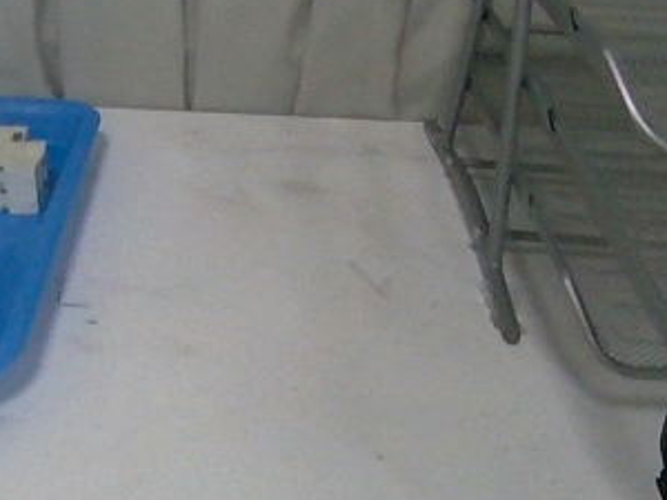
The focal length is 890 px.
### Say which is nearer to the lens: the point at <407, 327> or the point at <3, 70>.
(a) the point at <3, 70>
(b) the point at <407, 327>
b

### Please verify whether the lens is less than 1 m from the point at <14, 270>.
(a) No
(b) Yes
b

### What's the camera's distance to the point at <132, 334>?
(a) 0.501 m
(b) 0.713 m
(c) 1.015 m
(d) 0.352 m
a

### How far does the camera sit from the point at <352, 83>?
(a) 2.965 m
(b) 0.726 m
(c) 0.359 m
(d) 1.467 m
b

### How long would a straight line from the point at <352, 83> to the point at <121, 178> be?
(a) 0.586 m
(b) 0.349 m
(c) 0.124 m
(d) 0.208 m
d

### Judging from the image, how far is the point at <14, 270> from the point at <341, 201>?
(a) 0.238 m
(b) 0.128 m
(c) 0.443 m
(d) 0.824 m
a

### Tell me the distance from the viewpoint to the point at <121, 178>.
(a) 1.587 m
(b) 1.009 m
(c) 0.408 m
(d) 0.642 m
d

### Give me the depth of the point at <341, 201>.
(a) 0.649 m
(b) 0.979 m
a

